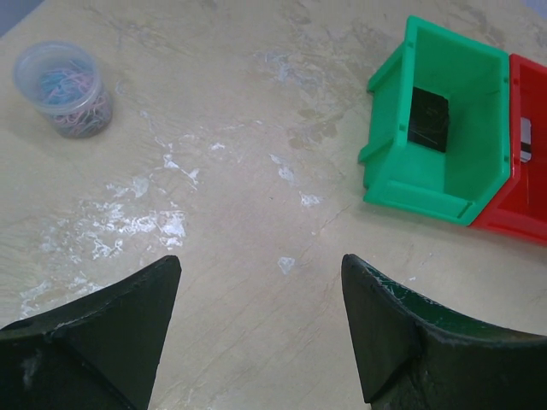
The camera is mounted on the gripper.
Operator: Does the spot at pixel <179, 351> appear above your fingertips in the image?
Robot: No
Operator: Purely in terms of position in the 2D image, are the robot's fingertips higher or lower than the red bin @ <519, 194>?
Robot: Lower
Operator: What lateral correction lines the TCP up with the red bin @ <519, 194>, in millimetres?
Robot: Right: 305 millimetres
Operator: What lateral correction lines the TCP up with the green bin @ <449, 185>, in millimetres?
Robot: Right: 202 millimetres
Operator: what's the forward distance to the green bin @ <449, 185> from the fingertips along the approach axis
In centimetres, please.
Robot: Approx. 18.6 centimetres
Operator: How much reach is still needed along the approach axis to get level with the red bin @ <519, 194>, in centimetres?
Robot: Approx. 20.0 centimetres
